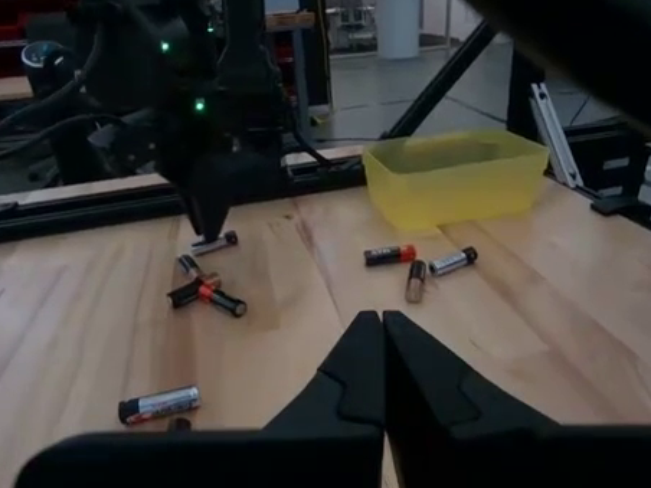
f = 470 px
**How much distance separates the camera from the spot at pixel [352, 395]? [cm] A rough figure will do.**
approx. 7 cm

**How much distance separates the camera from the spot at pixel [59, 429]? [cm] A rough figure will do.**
approx. 30 cm

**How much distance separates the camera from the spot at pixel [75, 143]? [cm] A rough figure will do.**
approx. 149 cm

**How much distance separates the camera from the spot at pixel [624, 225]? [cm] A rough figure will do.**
approx. 48 cm

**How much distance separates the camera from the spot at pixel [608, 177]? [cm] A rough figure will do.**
approx. 69 cm

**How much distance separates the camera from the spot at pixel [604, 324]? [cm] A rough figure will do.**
approx. 34 cm

